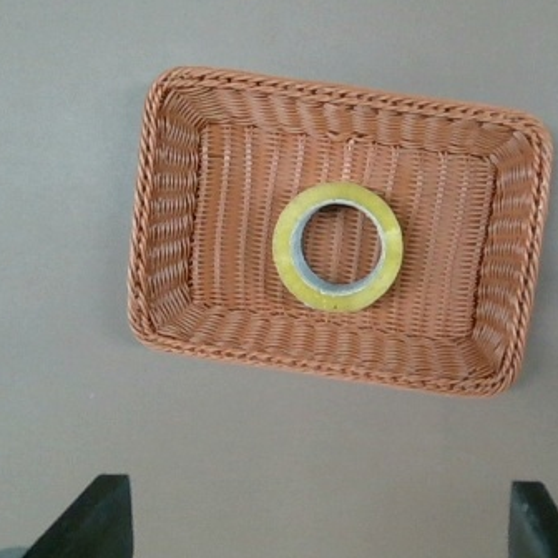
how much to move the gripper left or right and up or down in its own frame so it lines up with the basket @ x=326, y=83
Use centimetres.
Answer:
2.1 left / 18.7 up
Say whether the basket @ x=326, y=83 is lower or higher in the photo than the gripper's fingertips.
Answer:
higher
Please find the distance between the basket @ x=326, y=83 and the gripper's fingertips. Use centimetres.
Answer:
43.5
